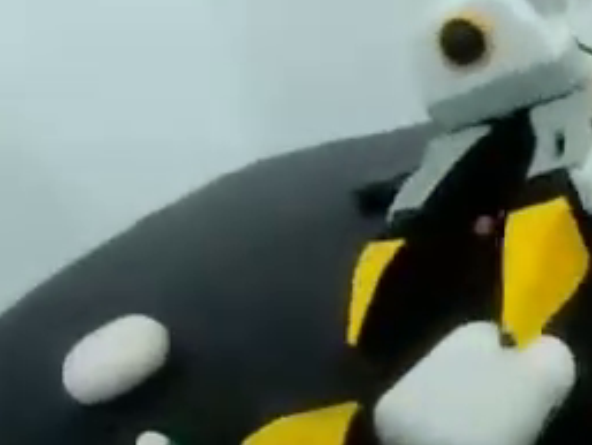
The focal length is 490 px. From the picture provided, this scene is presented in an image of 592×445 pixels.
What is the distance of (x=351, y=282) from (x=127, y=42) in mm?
598

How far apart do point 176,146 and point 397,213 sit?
61.9cm

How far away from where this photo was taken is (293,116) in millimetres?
886

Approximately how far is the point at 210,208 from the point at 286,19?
410 millimetres

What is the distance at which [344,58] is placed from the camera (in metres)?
0.797

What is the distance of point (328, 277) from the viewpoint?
279 mm

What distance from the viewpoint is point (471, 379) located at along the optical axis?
109 mm

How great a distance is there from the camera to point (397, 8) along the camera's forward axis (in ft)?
2.356

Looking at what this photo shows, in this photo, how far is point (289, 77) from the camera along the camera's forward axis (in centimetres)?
86.1

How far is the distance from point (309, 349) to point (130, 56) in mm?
625

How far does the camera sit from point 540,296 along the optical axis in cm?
12.7

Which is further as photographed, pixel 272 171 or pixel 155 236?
pixel 272 171

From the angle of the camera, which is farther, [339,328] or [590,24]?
[590,24]

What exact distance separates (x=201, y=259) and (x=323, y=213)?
0.364 ft

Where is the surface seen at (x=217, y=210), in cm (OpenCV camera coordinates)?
(-9.3, -1.2, 56.9)

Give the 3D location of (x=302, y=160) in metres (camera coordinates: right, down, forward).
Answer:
(0.009, -0.089, 0.712)

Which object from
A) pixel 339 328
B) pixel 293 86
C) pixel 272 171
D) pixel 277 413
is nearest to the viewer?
pixel 277 413

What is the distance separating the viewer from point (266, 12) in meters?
0.834

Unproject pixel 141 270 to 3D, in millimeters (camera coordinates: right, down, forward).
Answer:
(-145, 44, 433)

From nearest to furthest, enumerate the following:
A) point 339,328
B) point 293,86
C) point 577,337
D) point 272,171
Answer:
point 577,337 < point 339,328 < point 272,171 < point 293,86

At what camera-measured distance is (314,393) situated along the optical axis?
0.590 feet

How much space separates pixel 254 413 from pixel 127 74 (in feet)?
2.076

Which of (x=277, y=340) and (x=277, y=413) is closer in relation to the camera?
(x=277, y=413)
